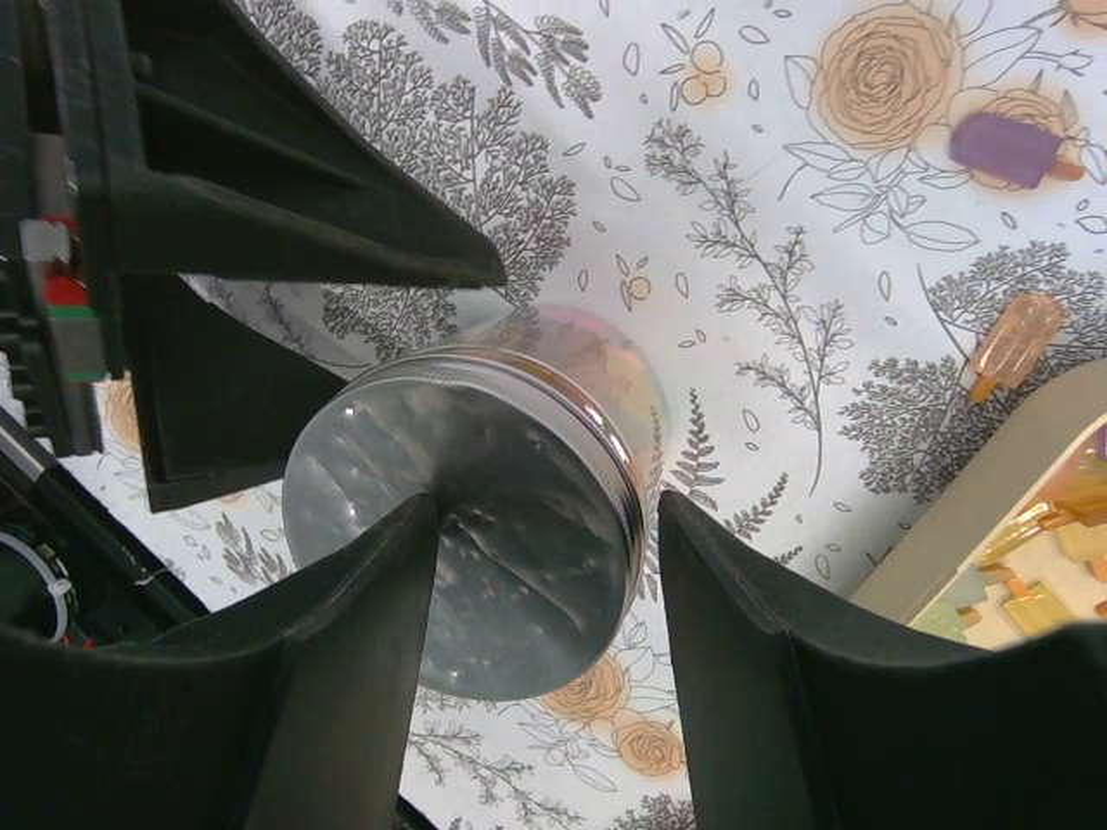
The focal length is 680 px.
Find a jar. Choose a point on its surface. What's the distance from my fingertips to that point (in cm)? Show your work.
Where the fingertips would meet: at (547, 510), depth ≈ 14.9 cm
Jar: at (528, 419), depth ≈ 13.5 cm
Ahead = object depth - fingertip depth = 13.5 - 14.9 = -1.4 cm
Right of the fingertips ≈ -0.4 cm
Down from the fingertips ≈ -2.0 cm
Total distance = sqrt(ahead^2 + right^2 + down^2) = sqrt((-1.4)^2 + (-0.4)^2 + (-2.0)^2) = 2.5 cm
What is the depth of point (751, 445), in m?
0.23
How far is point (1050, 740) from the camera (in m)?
0.04
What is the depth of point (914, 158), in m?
0.20
